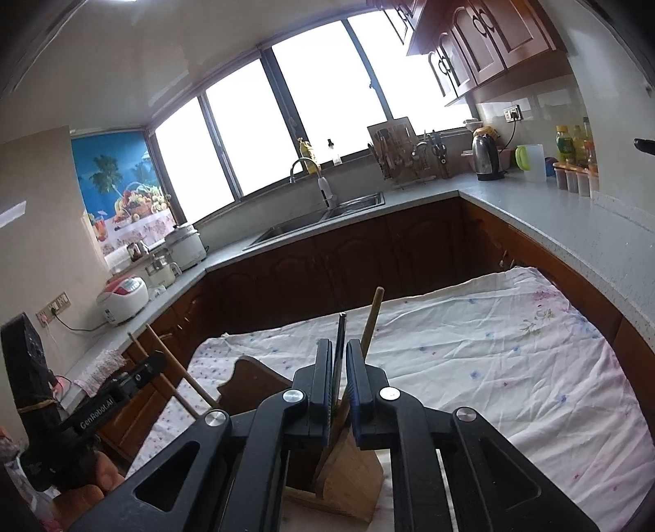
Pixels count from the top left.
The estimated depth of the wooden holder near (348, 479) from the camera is 0.14 metres.
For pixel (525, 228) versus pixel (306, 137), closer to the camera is pixel (525, 228).
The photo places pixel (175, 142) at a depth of 1.72 metres.
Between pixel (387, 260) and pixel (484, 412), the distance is 1.01 metres.
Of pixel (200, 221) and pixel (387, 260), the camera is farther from pixel (200, 221).
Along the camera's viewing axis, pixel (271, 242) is 1.26 metres out.
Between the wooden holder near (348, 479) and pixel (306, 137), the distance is 1.90 metres.
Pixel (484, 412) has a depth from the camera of 0.23 metres.
